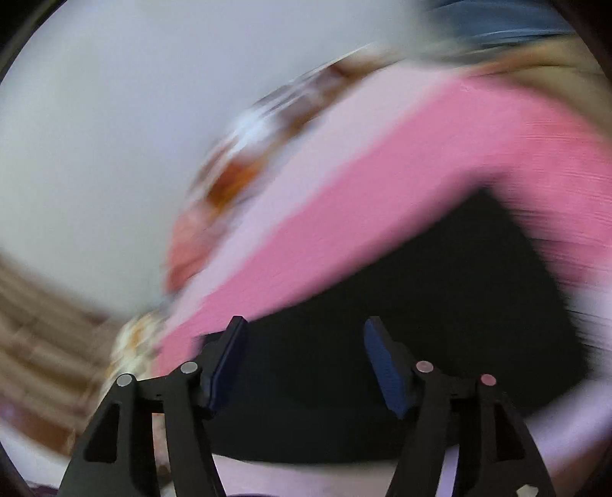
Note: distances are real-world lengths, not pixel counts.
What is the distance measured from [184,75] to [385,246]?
0.60 m

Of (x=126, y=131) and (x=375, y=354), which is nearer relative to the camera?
(x=375, y=354)

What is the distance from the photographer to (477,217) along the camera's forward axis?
0.15 m

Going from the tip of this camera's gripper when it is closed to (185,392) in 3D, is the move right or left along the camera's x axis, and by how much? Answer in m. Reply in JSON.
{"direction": "left", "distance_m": 0.041}

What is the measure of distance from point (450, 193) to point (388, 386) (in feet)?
0.58

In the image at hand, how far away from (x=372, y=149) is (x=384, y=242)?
0.481 feet

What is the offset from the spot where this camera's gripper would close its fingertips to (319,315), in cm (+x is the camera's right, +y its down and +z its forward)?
(1.6, 2.6, 11.7)

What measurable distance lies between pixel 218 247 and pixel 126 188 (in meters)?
0.40

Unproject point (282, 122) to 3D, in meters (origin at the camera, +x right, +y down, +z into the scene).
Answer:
(-0.044, -0.271, 0.420)

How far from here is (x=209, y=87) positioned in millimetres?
435

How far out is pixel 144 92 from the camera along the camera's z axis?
389 millimetres

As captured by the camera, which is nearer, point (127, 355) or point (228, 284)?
point (228, 284)

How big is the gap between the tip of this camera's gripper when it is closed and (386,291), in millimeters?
99

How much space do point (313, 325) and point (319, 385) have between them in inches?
2.62

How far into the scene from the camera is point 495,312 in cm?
11.8

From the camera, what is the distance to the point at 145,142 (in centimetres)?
49.7

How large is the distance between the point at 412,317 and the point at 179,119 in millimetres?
661

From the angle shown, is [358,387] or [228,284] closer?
[358,387]

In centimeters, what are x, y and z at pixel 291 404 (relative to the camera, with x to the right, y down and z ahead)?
(-1.4, 16.1, 22.0)

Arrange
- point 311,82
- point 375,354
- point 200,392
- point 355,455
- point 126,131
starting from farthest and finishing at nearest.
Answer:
point 126,131 → point 311,82 → point 355,455 → point 375,354 → point 200,392

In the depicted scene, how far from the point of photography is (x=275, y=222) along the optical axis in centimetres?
40.5

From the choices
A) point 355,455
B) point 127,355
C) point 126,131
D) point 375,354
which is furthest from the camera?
point 127,355

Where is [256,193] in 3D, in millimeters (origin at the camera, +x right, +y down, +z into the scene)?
(-108, -144, 511)

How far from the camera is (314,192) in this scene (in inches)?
13.67

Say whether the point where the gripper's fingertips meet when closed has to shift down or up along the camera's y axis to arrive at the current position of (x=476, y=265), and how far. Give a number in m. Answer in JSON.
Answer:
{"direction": "up", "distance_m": 0.030}

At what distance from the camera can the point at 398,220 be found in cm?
21.5

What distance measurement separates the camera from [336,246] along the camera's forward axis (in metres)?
0.27
